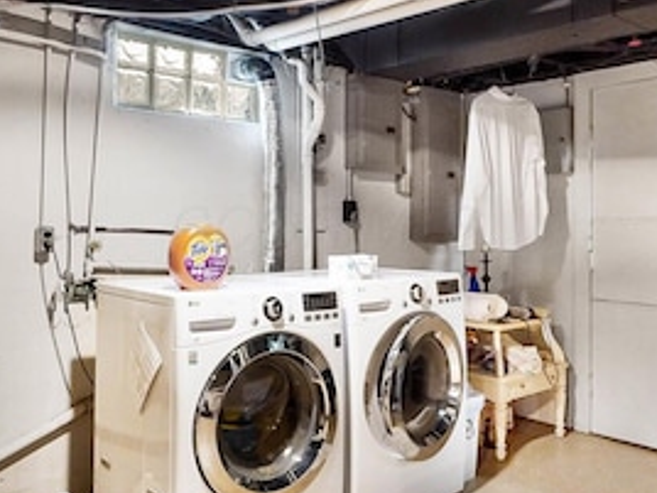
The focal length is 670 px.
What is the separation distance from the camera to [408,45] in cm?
363

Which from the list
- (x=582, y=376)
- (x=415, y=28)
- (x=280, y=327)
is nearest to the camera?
(x=280, y=327)

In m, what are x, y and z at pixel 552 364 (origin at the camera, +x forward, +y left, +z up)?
(4.09, -1.35, -0.70)

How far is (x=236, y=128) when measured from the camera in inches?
142

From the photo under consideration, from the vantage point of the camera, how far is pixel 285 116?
3.73 meters

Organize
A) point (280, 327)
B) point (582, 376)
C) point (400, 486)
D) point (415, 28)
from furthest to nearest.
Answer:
point (582, 376) → point (415, 28) → point (400, 486) → point (280, 327)

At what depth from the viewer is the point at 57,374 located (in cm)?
303

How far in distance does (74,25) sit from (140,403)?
175 centimetres

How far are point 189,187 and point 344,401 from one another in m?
1.40

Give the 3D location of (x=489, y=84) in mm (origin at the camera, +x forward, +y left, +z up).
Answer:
(4611, -1105, 1120)

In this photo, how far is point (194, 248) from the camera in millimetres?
2394

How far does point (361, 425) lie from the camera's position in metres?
2.77

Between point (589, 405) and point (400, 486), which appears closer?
point (400, 486)

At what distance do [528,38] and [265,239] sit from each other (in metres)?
1.69

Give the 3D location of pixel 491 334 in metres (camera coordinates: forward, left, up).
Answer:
(3.79, -0.91, -0.49)

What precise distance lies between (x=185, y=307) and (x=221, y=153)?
1.47m

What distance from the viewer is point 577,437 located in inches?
162

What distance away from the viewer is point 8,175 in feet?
9.41

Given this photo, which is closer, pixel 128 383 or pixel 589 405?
pixel 128 383

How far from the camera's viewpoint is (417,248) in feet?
14.6

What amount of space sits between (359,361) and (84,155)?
156 cm

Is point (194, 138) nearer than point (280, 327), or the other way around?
point (280, 327)

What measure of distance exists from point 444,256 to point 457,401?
1.61m
